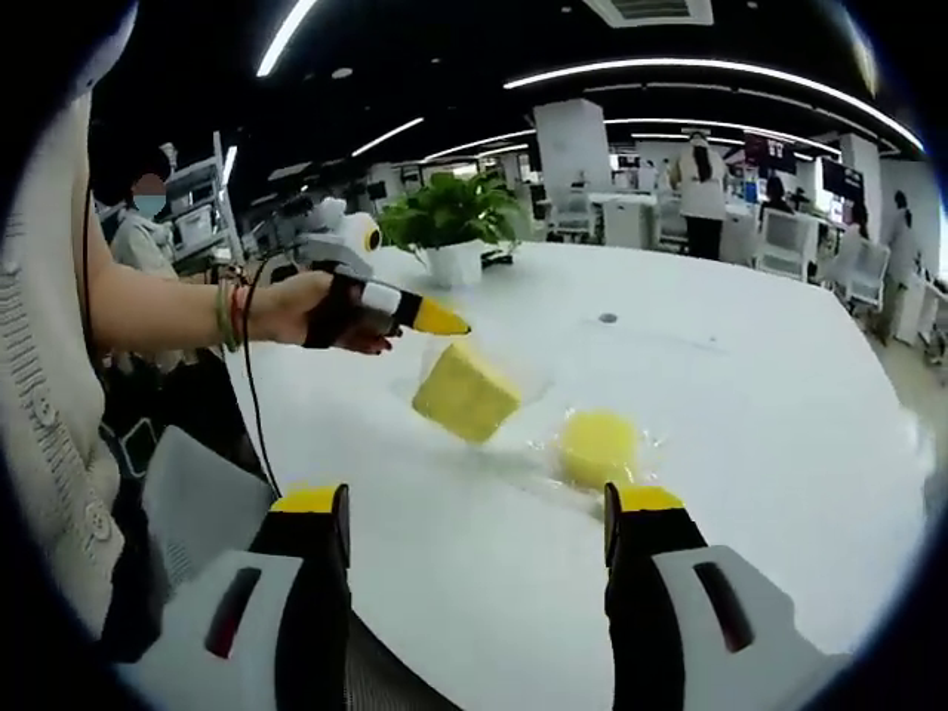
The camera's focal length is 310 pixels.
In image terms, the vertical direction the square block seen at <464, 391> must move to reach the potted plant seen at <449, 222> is up.
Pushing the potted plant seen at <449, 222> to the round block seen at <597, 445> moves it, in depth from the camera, closer
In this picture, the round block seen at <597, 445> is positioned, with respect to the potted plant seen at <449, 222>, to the right.
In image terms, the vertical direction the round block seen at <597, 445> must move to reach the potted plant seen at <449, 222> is up.
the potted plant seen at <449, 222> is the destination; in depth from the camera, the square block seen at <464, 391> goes farther
